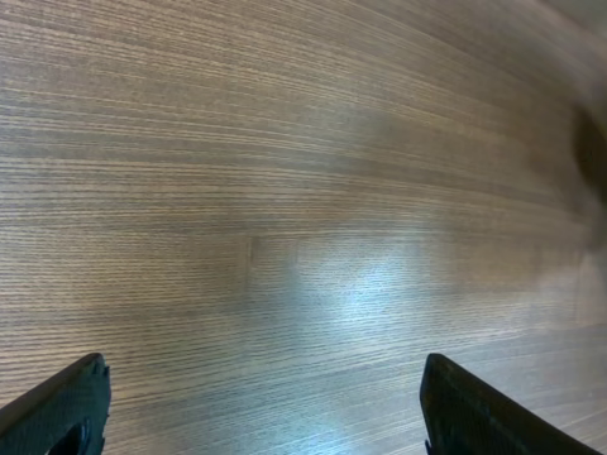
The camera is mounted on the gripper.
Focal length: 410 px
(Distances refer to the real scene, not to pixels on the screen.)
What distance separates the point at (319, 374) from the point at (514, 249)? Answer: 11.0 in
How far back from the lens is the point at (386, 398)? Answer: 13.8 in
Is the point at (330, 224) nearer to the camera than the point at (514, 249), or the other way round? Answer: The point at (330, 224)
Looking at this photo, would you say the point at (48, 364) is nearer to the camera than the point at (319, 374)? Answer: Yes
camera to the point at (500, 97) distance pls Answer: 17.5 in
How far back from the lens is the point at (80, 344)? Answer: 8.4 in
